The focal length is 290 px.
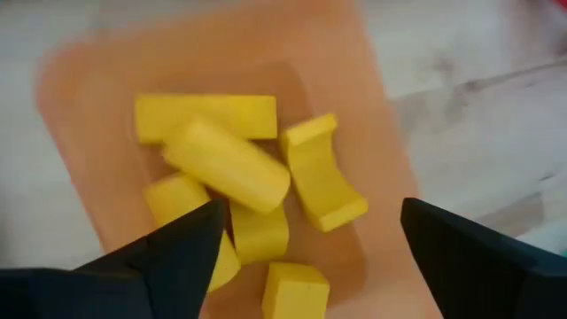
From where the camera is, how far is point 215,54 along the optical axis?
0.564ft

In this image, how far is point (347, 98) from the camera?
0.636ft

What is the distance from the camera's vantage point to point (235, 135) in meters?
0.15

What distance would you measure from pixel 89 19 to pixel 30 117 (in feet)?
0.20

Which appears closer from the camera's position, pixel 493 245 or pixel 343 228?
pixel 493 245

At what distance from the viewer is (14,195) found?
14.9cm

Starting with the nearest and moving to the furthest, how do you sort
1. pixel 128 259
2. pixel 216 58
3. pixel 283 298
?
pixel 128 259, pixel 283 298, pixel 216 58

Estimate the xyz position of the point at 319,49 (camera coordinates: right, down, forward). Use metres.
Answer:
(0.022, -0.075, 0.188)

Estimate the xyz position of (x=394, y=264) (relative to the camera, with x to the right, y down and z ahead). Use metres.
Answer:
(0.078, 0.073, 0.205)

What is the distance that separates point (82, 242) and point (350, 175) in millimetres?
164

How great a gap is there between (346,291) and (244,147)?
12.5 cm

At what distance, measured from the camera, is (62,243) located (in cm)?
15.4

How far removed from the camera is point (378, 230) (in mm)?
201

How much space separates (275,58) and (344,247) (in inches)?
5.21

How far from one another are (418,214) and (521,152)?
0.20 meters

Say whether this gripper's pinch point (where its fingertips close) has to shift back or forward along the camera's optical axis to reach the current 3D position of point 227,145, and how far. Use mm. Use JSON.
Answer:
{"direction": "forward", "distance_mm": 29}

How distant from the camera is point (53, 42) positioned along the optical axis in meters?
0.15

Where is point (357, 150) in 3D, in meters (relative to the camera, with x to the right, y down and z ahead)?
(0.049, -0.008, 0.196)

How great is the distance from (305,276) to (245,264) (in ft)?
0.14

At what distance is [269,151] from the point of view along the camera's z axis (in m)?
0.18

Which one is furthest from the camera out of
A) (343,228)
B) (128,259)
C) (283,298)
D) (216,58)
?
(343,228)

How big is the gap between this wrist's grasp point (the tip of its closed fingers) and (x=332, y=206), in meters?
0.05

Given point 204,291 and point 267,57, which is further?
point 267,57

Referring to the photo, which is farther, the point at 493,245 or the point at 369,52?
the point at 369,52

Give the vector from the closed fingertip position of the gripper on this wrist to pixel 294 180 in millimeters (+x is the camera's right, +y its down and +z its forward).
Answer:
(-5, -9, 61)

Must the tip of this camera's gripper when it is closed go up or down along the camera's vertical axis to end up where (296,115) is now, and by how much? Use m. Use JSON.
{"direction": "up", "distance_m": 0.049}

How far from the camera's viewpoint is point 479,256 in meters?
0.07
